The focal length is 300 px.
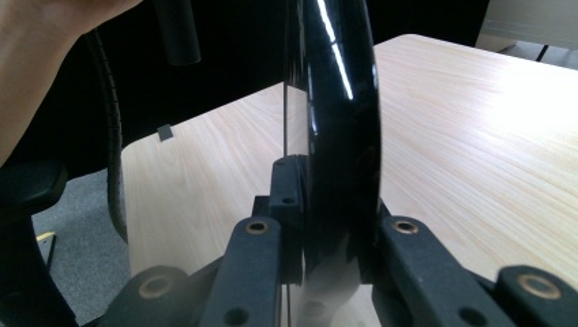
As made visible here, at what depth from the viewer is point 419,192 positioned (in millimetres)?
291

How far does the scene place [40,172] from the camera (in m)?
0.323

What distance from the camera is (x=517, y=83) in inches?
15.89

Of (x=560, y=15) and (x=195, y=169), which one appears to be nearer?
(x=195, y=169)

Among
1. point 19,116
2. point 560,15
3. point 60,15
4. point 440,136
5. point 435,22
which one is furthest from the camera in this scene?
point 560,15

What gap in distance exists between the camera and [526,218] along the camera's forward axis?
24.8 cm

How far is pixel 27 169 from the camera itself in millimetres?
328

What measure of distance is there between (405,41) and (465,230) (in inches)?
18.05

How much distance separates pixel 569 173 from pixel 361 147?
32.5 centimetres

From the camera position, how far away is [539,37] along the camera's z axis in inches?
54.64

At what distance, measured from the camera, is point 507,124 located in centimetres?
34.3

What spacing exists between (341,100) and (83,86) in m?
1.185

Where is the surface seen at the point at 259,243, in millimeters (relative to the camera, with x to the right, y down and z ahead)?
(-7, 18, 67)

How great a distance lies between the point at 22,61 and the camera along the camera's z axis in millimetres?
190

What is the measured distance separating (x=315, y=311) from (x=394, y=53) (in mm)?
559

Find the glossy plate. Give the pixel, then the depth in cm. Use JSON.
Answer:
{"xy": [341, 136], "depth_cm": 6.3}

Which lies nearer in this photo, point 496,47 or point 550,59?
point 550,59

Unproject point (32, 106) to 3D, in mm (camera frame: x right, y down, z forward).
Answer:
(-188, -41, 215)
